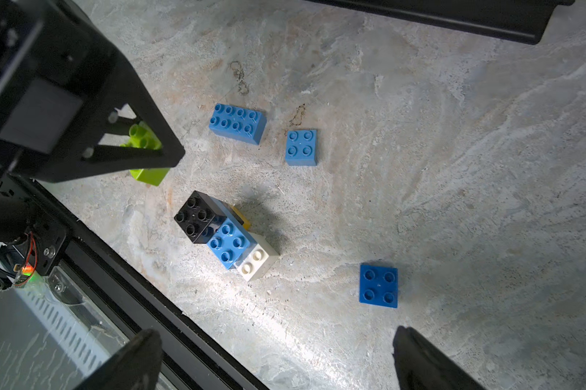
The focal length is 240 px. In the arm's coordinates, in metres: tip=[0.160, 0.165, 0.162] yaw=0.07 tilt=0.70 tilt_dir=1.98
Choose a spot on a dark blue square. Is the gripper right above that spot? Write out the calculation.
Dark blue square: at (379, 286)
Spot straight below the gripper: (316, 286)
Offset right in the image: about 0.057 m
Offset up in the image: about 0.004 m
Image right, in the arm's axes = (cos(yaw), sin(yaw)) = (cos(0.07), sin(0.07)) = (0.998, 0.070)
Image up, in the arm's axes = (-sin(yaw), cos(yaw)) = (-0.070, 0.998)
Move = offset right * image right + offset up * image up = 0.057 * (0.998, 0.070) + 0.004 * (-0.070, 0.998) = (0.057, 0.008) m
New position = tip + move = (0.160, 0.165) + (0.057, 0.008) = (0.217, 0.173) m
Length of the move = sqrt(0.057^2 + 0.008^2) = 0.058 m
Lined up (within 0.02 m)? 0.058 >= 0.02, so no
